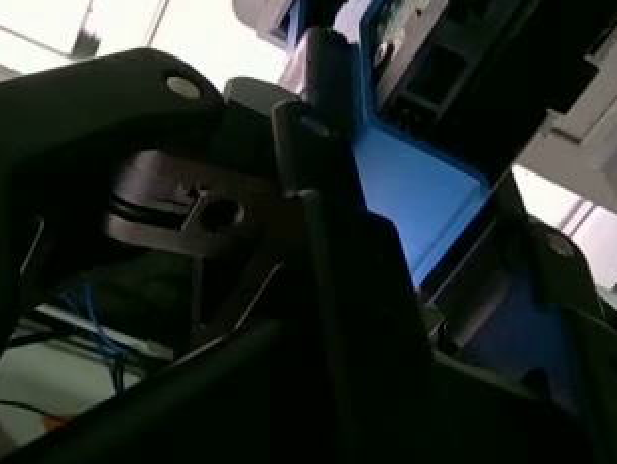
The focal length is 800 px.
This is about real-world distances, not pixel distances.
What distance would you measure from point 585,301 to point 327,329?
0.049m

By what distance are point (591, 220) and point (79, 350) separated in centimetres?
114.7

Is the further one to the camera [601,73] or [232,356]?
[601,73]

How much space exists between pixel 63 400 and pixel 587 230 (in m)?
1.228

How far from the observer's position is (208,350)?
0.270ft

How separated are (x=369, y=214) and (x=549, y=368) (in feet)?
0.096

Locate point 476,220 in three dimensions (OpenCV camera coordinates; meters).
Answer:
(0.028, -0.002, 0.134)

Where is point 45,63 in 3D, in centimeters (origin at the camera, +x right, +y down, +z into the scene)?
(-9.5, -6.1, 28.8)

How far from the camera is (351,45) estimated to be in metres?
0.149

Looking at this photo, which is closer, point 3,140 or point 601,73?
point 3,140

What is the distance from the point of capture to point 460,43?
118mm

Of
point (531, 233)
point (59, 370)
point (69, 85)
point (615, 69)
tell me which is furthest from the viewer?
point (59, 370)

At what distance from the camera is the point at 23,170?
0.279 ft

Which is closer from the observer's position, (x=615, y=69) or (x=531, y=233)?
(x=531, y=233)

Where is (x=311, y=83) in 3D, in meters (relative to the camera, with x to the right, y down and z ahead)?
(0.001, -0.025, 0.131)

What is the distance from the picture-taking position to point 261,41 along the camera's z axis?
0.916 ft

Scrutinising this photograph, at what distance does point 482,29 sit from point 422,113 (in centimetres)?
1.7

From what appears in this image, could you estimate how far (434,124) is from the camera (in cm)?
12.6

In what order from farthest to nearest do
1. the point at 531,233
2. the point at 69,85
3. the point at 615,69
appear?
the point at 615,69 → the point at 531,233 → the point at 69,85

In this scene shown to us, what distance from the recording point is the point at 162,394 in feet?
0.244

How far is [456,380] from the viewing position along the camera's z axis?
0.089 meters

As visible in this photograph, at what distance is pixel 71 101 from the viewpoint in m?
0.097

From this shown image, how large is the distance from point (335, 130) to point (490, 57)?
0.026 metres
